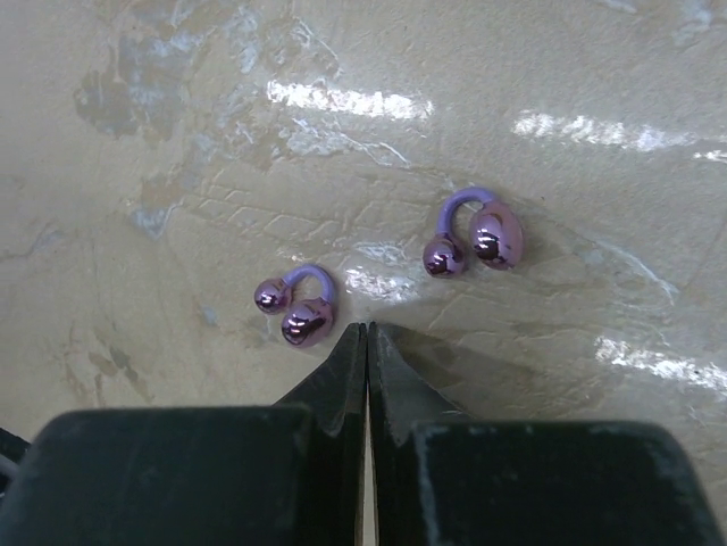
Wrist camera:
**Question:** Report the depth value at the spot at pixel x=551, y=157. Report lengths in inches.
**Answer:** Around 4.8in.

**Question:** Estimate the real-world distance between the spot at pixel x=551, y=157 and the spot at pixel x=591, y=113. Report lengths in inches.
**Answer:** About 0.6in.

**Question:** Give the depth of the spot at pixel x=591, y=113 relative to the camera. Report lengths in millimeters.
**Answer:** Looks like 118mm.

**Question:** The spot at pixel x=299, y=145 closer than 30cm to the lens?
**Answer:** yes

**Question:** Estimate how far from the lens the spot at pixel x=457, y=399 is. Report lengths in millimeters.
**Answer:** 145mm from the camera.

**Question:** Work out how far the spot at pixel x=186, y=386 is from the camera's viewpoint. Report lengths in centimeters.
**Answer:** It's about 19.1cm away.

